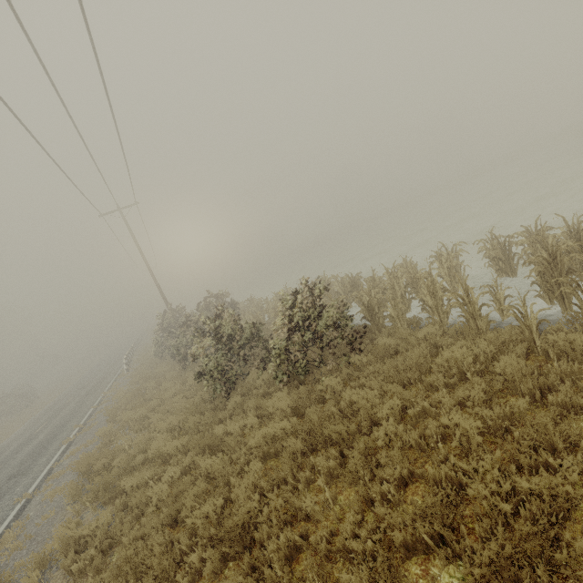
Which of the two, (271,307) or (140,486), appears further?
(271,307)

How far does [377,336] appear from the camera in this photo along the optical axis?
9.14 m

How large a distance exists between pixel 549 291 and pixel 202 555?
8.48 m

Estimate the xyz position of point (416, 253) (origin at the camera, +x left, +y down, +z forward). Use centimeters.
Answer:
(-847, -256, 1972)

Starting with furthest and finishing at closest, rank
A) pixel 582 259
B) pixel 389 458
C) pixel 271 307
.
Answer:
pixel 271 307, pixel 582 259, pixel 389 458

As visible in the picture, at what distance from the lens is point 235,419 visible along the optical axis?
7.89 metres

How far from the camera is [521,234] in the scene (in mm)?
8297

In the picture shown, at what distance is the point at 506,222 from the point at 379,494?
59.7ft

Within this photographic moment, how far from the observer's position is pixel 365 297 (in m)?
10.1

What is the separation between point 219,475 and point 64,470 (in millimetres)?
8489

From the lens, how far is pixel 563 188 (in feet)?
61.0

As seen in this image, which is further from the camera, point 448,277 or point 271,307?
point 271,307

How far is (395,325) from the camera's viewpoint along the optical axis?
8953 mm

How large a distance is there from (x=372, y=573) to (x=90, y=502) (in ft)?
26.5

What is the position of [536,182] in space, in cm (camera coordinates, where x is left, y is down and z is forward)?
(-2059, -913, 2445)

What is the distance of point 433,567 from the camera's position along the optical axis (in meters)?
3.34

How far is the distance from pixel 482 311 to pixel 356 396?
5055mm

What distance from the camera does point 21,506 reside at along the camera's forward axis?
920cm

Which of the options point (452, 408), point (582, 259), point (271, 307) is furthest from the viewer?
point (271, 307)

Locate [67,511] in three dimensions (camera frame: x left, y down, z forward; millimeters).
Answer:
(6036, 5937, 7867)

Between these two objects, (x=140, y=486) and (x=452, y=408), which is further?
(x=140, y=486)
